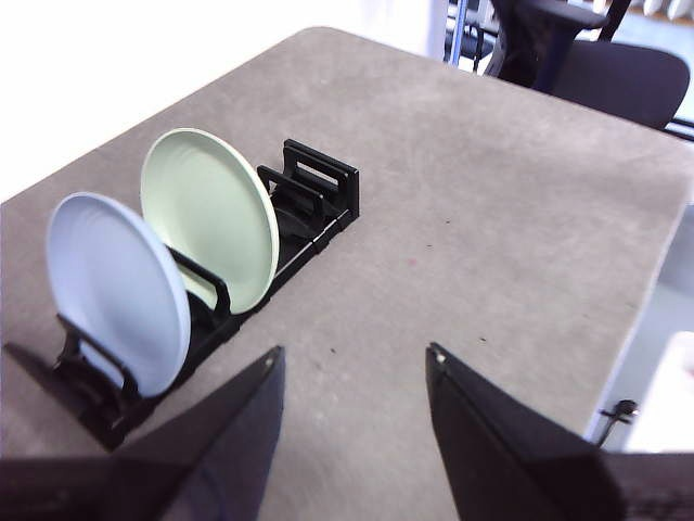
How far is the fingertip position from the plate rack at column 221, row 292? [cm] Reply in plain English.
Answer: 42.4 centimeters, roughly.
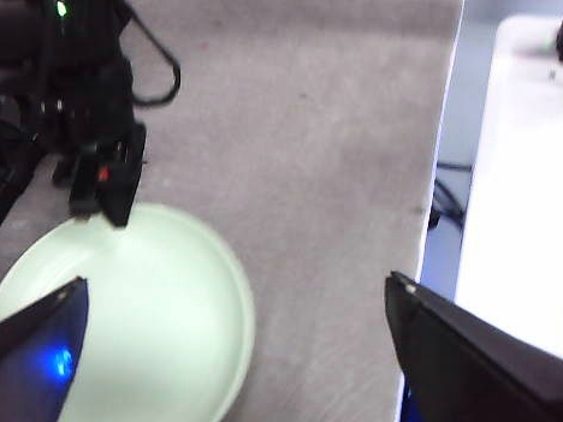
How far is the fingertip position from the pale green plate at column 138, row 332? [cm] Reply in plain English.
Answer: 32.0 centimeters, roughly.
